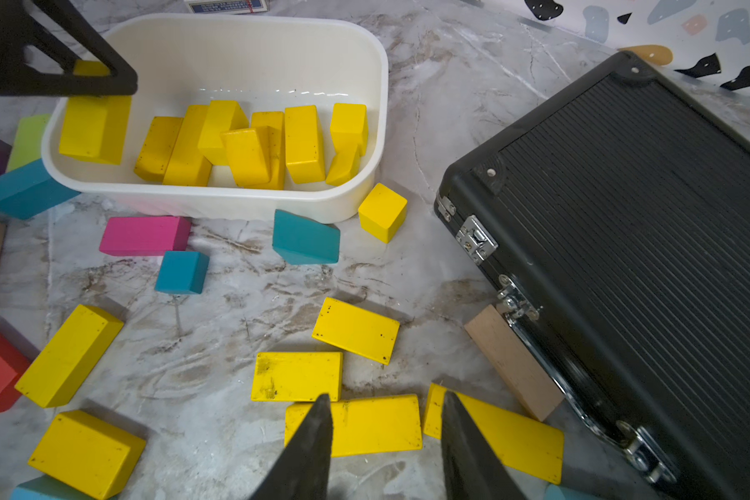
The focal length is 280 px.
If the wrist camera were remounted upside down, on which side of the teal block at pixel column 306, row 242 would the gripper show up in its photos, right or left?

Left

Starting at the yellow bar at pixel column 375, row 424 in the picture, which direction, right or left, leads horizontally to the pink block at pixel column 133, row 235?

Left

Suppose the pink block at pixel column 133, row 235 and the yellow bar swapped spots. In the image, which side of the pink block at pixel column 133, row 235 would the yellow bar then be on: right or left?

Left

